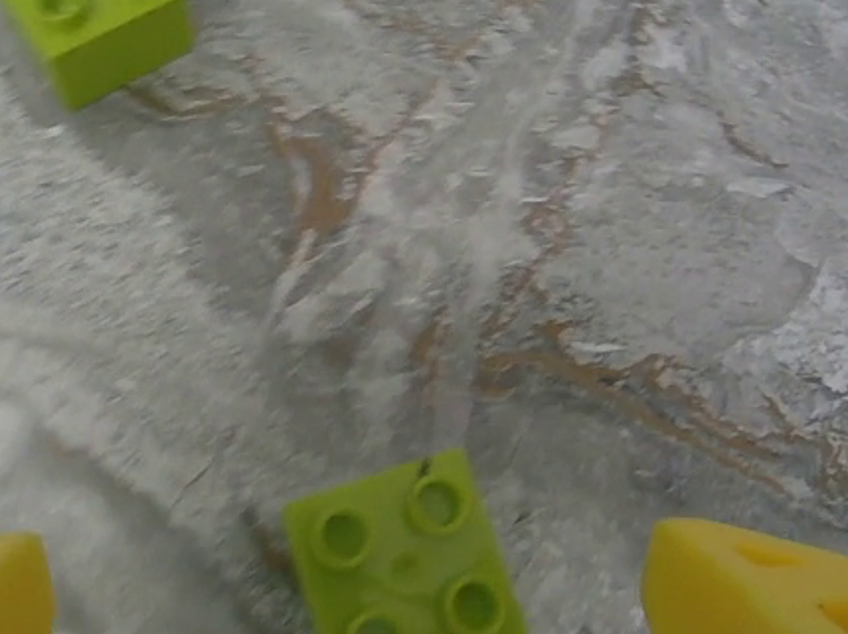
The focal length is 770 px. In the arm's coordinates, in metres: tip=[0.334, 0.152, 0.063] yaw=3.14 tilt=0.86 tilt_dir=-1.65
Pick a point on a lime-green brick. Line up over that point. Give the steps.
Lime-green brick: pixel (408, 577)
Spot straight below the gripper: (332, 573)
Offset right in the picture ≈ 0.012 m
Offset up in the picture ≈ 0.000 m
Picture right, in the arm's axes = (cos(yaw), sin(yaw)) = (cos(3.14), sin(3.14)) = (-1.000, 0.002)
Picture up, in the arm's axes = (-sin(yaw), cos(yaw)) = (-0.002, -1.000)
Move = offset right × picture right + offset up × picture up = 0.012 × (-1.000, 0.002) + 0.000 × (-0.002, -1.000) = (-0.012, 0.000) m
New position = tip + move = (0.334, 0.152) + (-0.012, 0.000) = (0.322, 0.152) m
Distance to move = √((-0.012)² + 0.000²) = 0.012 m
Lined up before the move (within 0.02 m)? 0.012 < 0.02, so yes
